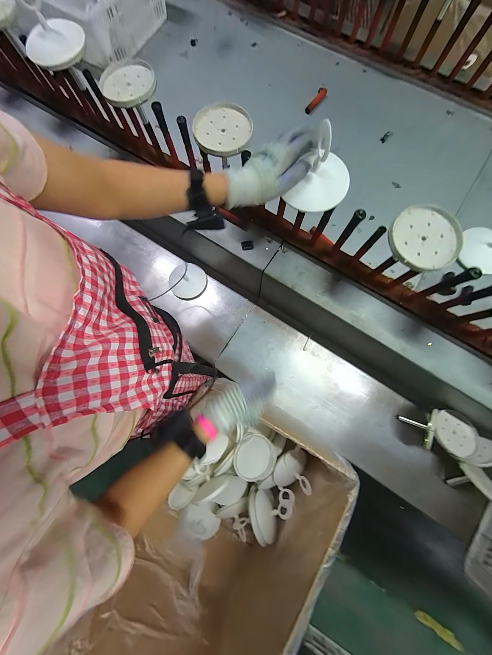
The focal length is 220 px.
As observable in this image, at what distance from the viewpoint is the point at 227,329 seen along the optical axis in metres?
0.72

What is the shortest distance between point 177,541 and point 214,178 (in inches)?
43.50

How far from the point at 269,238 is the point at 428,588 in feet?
5.77

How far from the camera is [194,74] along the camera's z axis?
2.261 feet

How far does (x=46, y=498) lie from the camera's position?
0.504 ft

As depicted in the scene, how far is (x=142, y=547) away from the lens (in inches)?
28.51

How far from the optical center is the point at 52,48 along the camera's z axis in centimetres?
42.9

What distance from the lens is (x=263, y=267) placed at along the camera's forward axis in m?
0.55

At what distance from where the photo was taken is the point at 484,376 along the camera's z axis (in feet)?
1.57

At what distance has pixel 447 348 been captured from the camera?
1.611 feet

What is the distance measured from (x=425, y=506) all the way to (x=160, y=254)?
1086 mm

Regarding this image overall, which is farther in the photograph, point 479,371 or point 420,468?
point 420,468

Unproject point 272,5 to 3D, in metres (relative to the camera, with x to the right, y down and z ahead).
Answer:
(0.088, -1.073, 0.721)

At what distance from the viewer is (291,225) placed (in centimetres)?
54.9

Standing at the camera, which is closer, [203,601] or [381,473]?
[381,473]

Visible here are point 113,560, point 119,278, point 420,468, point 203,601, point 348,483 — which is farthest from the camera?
point 203,601

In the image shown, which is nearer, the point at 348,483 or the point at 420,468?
the point at 348,483

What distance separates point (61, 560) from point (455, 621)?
5.993ft

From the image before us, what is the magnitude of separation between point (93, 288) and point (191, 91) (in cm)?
87.4

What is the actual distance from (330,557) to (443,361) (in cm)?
47.6

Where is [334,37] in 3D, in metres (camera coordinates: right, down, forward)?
(0.268, -0.882, 0.658)

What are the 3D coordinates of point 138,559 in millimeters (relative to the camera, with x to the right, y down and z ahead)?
(-341, 737, 689)

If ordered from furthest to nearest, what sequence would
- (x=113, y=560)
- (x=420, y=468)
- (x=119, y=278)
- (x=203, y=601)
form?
(x=203, y=601) > (x=420, y=468) > (x=119, y=278) > (x=113, y=560)
